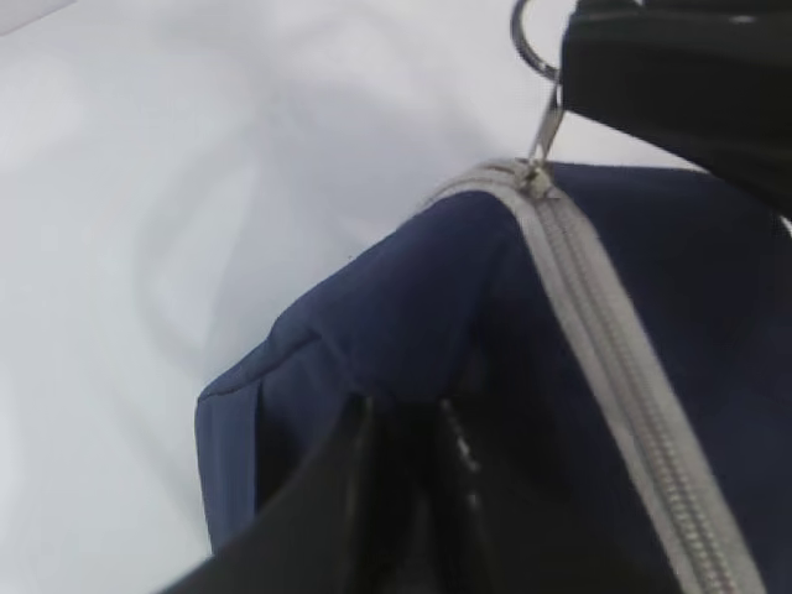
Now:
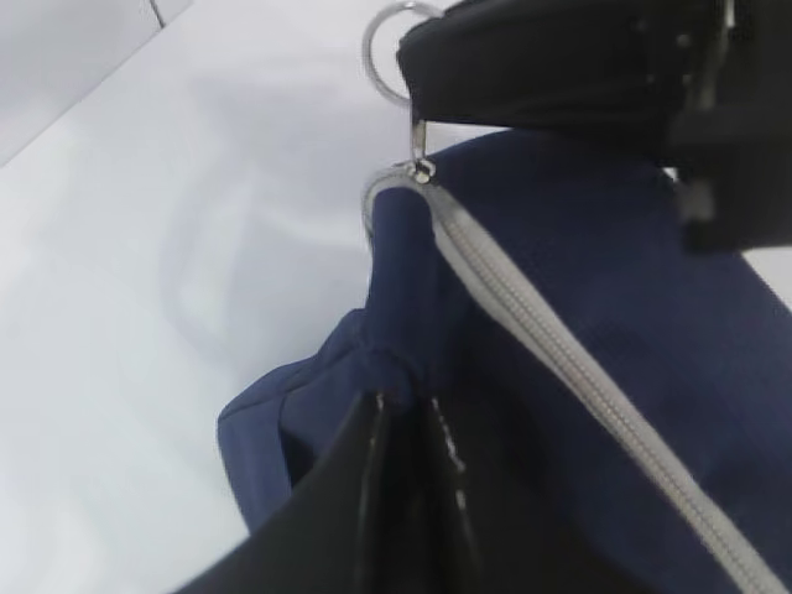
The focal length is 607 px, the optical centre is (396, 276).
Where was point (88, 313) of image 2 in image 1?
[55, 226]
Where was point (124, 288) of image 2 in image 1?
[101, 208]
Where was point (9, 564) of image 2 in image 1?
out of view
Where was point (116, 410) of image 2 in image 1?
[65, 341]
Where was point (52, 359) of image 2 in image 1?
[3, 268]
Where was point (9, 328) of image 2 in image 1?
out of view
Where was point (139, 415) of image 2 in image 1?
[89, 352]
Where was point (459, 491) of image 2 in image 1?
on the gripper
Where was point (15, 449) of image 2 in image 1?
out of view
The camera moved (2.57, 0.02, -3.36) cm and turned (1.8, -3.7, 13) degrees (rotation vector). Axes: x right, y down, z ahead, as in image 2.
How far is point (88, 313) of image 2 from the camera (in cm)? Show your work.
In image 1: (55, 226)
Lens distortion: small
Corrected for the turn = (55, 226) rotated by (-1.8, 3.7, -13) degrees = (104, 317)
Shift in x = 104 - 88 = 16 px
Pixels from centre = 104 - 396 = -292 px
Depth = (focal length * move right - pixels from centre * move ahead) / shift = (607 * 2.57 - (-292) * (-3.36)) / 16 = (1559.99 - 981.12) / 16 = 578.87 / 16 = 36.2 cm
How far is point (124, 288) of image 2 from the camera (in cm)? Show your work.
In image 1: (101, 208)
Lens distortion: small
Corrected for the turn = (101, 208) rotated by (-1.8, 3.7, -13) degrees = (143, 290)
Shift in x = 143 - 124 = 19 px
Pixels from centre = 143 - 396 = -253 px
Depth = (focal length * move right - pixels from centre * move ahead) / shift = (607 * 2.57 - (-253) * (-3.36)) / 19 = (1559.99 - 850.08) / 19 = 709.91 / 19 = 37.4 cm
